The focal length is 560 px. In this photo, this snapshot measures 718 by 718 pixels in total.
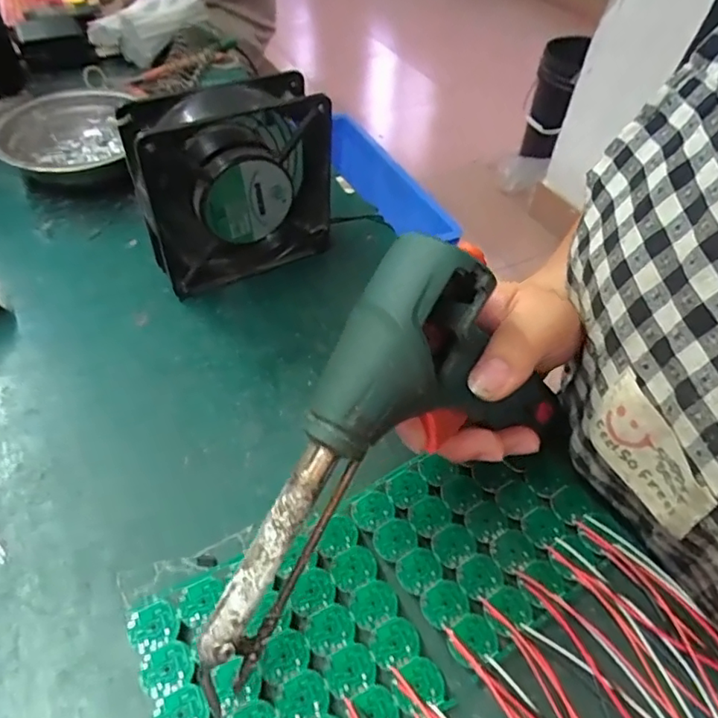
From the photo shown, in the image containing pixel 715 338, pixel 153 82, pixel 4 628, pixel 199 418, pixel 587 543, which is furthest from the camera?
pixel 153 82

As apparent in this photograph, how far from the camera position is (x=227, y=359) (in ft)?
1.142

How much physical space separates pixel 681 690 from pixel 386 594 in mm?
132

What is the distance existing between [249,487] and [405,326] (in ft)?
0.479

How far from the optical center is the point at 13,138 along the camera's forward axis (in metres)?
0.448

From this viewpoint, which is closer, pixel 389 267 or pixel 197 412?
pixel 389 267

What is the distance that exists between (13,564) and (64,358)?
0.126 m

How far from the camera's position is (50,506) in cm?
27.9

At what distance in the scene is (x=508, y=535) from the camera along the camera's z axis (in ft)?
0.901

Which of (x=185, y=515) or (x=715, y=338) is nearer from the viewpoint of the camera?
(x=715, y=338)

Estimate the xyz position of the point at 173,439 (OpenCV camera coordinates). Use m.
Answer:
(-0.102, 0.045, 0.308)

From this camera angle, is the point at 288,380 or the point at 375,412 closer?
the point at 375,412

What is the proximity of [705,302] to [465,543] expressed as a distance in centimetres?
14.9

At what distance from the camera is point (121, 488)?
288 mm

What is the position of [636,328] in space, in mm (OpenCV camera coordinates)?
(109, -12, 219)

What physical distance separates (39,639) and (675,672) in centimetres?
27.4

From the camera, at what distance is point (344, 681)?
228 mm

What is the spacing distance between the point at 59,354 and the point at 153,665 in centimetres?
19.6

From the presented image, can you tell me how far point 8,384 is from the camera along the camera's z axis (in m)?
0.328

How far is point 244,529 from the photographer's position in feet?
0.913

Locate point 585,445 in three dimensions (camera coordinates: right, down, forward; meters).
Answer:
(0.107, 0.041, 0.265)

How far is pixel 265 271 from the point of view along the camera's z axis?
1.343 ft

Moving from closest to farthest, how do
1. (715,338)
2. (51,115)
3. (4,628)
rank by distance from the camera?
(715,338) < (4,628) < (51,115)
